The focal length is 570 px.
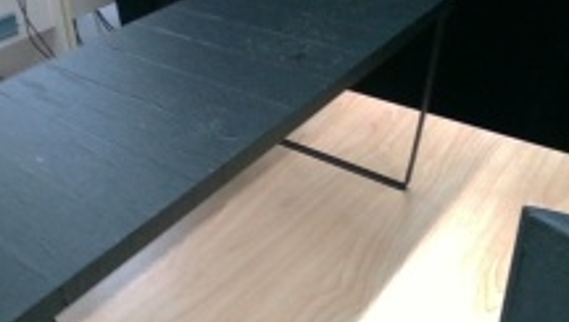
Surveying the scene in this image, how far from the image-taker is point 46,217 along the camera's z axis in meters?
0.296

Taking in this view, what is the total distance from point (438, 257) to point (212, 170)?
32.5cm

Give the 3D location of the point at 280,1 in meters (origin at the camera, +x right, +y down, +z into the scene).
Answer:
(-0.006, -0.152, 0.563)

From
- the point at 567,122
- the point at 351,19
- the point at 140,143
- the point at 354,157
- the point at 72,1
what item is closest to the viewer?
the point at 140,143

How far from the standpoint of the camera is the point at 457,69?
5.014 feet

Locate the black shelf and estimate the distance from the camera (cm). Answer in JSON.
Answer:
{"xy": [146, 104], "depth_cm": 40.5}

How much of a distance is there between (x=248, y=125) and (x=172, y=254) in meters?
0.265

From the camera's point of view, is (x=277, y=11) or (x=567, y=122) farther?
(x=567, y=122)

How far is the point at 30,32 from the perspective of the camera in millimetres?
1924

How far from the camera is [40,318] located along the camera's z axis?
0.825ft

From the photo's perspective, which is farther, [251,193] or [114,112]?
[251,193]

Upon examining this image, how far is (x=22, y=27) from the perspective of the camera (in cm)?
190.2

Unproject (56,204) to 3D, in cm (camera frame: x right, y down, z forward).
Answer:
(-12.9, 2.4, 30.7)

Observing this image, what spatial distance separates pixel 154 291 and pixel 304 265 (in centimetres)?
15.6

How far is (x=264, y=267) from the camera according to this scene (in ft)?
1.928

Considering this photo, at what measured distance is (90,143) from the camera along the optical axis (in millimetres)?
361

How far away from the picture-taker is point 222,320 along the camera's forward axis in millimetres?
528

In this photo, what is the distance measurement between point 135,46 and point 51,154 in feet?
0.543
